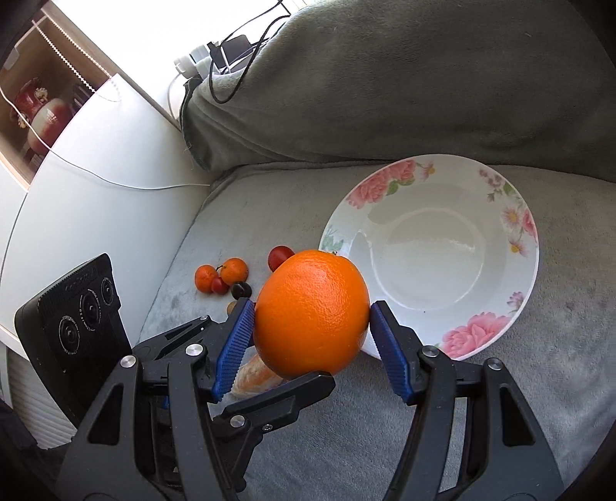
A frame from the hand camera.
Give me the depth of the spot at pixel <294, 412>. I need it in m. 0.086 m.
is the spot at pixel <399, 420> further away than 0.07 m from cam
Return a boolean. True
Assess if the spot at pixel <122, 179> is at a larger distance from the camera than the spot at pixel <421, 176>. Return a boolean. True
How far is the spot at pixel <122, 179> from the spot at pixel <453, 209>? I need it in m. 0.544 m.
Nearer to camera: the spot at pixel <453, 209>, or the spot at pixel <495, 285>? The spot at pixel <495, 285>.
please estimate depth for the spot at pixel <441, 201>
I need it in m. 0.185 m.
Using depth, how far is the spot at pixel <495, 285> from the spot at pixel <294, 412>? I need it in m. 0.146 m.
